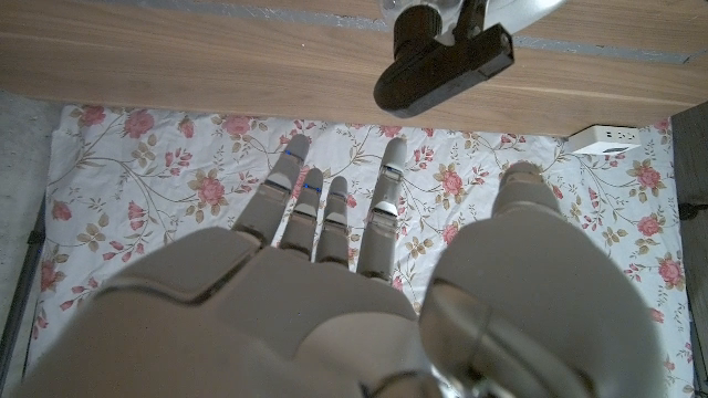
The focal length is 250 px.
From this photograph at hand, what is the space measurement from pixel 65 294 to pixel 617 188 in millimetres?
1354

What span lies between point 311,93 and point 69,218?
0.54 metres

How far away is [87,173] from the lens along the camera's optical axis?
516 millimetres

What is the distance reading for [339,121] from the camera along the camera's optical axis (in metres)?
0.60

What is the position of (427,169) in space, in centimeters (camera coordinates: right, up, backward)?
(18.0, 9.0, -63.7)

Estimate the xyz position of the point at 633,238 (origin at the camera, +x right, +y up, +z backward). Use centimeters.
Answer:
(77.3, -8.0, -69.0)

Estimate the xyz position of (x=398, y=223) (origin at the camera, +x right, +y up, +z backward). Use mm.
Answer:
(101, -38, -610)

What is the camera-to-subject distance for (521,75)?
462 millimetres

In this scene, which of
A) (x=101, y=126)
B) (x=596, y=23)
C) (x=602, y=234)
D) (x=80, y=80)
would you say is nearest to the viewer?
(x=596, y=23)

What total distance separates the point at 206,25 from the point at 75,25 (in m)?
0.19

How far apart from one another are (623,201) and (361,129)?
0.77 m

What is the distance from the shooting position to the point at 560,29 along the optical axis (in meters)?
0.37

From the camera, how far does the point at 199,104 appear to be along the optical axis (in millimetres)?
529

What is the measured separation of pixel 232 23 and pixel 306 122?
0.26 m

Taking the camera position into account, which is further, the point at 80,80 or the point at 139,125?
the point at 139,125

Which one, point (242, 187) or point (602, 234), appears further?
point (602, 234)

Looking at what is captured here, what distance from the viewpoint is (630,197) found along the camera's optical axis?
0.70 metres

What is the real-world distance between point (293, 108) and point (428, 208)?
390 mm

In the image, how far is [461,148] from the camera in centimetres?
65.7

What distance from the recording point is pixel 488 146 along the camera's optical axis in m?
0.67

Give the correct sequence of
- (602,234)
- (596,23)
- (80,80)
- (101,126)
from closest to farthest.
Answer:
(596,23) → (80,80) → (101,126) → (602,234)

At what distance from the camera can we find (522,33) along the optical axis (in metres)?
0.38
